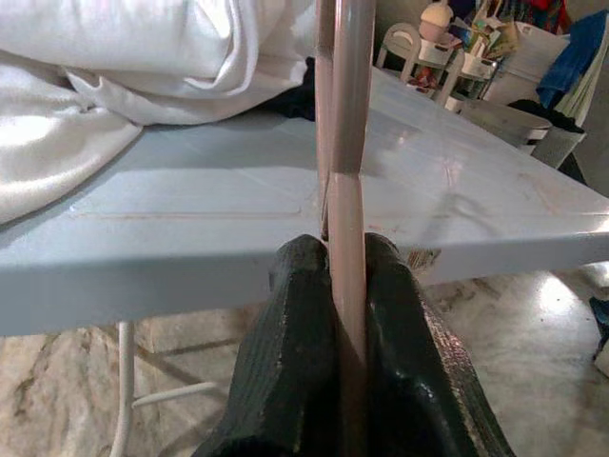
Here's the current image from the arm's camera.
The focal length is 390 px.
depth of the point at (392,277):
7.2cm
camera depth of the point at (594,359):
124.5cm
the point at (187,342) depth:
92.3cm
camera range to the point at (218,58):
25.1cm
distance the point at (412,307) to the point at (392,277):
0.9cm
